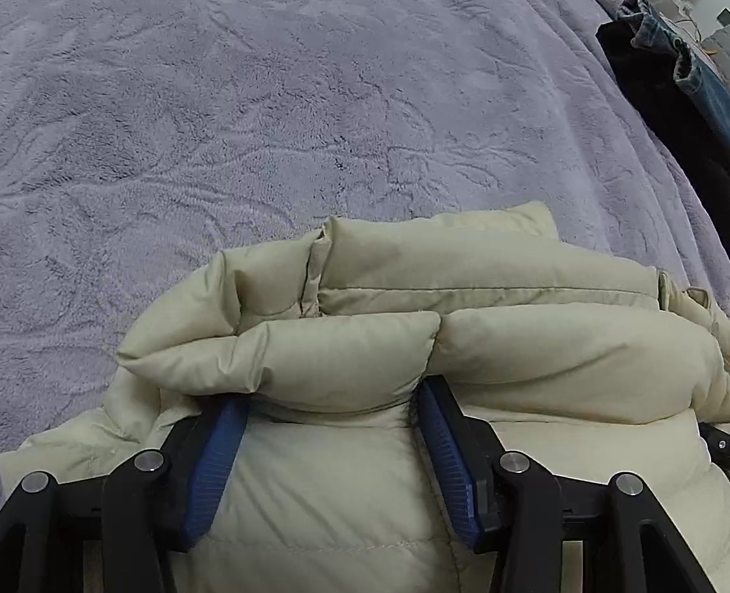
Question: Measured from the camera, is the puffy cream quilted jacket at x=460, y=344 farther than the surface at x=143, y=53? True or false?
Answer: False.

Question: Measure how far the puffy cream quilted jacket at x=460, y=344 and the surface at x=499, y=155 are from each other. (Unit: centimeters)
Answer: Approximately 12.7 cm.

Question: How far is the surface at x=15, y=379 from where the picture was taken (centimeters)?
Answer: Approximately 8.2 cm.

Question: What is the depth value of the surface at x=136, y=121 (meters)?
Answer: Approximately 0.122 m.

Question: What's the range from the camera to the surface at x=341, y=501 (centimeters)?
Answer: Approximately 8.7 cm.

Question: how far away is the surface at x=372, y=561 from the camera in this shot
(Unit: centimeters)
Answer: Approximately 7.9 cm.

